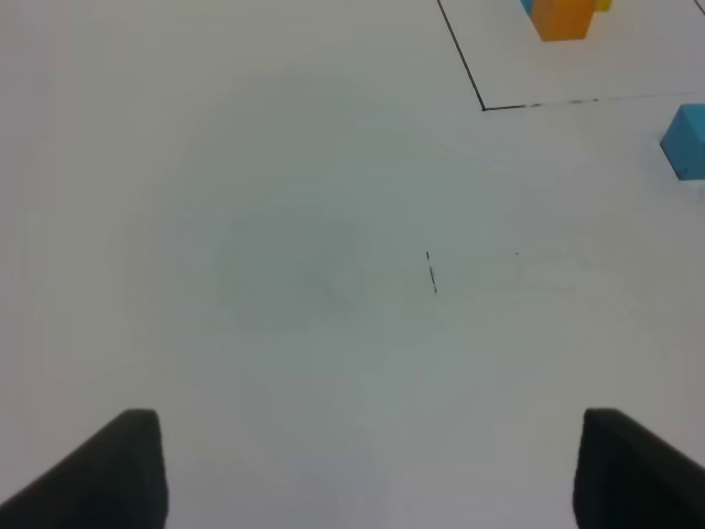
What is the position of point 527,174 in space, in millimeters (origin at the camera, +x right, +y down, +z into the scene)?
(124, -70, 495)

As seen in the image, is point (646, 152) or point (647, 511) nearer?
point (647, 511)

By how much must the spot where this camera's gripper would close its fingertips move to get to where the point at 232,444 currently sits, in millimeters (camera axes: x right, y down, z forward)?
(-72, 65, 241)

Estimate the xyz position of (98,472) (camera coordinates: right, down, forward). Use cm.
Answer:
(-3.9, 3.0, 10.1)

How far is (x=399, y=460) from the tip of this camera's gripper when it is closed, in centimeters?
25.1

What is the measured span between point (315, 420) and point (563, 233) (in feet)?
0.71

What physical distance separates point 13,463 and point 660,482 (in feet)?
1.14

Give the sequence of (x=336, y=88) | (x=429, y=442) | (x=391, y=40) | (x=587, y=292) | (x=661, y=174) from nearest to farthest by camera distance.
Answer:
(x=429, y=442)
(x=587, y=292)
(x=661, y=174)
(x=336, y=88)
(x=391, y=40)

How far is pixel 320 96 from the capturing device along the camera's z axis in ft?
1.76

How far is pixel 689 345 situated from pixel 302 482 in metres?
0.25

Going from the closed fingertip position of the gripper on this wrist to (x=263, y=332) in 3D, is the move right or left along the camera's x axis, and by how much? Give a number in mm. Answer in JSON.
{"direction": "left", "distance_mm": 61}

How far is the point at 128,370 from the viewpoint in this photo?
388mm

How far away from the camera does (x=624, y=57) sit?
0.58 m

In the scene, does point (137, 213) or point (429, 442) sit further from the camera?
point (137, 213)

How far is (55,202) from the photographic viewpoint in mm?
461

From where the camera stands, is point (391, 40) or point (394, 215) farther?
point (391, 40)

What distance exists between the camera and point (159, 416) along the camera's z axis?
14.66 inches

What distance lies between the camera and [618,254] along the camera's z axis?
0.45 meters

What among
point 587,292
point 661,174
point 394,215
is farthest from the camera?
point 661,174

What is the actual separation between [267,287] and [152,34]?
0.28 m

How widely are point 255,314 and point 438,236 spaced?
0.448 feet

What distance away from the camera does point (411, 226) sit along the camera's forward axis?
1.514ft

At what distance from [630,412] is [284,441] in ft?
0.65

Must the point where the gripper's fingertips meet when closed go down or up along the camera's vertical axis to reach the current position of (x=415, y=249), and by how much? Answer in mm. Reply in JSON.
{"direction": "up", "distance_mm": 43}

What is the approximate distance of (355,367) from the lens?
39.6 cm

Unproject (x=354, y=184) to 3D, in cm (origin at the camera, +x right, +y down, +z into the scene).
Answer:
(-0.3, -6.1, 48.2)

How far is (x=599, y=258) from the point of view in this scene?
0.45 metres
